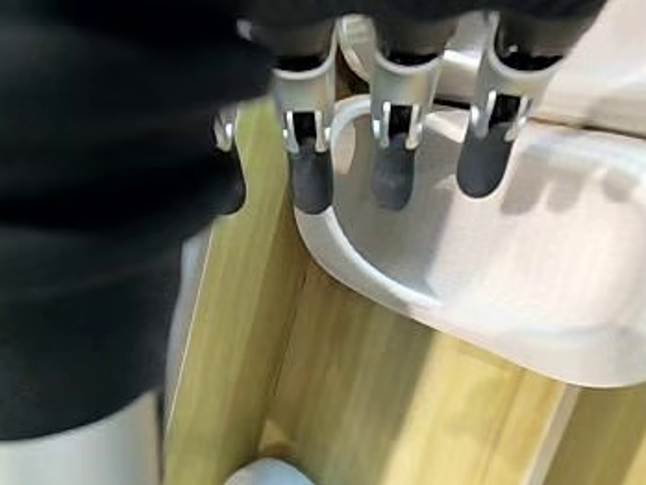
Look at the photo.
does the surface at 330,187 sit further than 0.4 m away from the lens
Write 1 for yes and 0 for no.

0

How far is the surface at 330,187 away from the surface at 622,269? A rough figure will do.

0.10 m.

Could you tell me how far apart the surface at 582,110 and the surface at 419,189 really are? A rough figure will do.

0.08 m.

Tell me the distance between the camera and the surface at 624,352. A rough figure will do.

0.19 m.

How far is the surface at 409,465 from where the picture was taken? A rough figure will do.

0.29 m.

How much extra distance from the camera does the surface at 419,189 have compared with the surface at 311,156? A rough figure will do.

0.12 m.

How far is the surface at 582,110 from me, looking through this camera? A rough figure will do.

0.23 m.

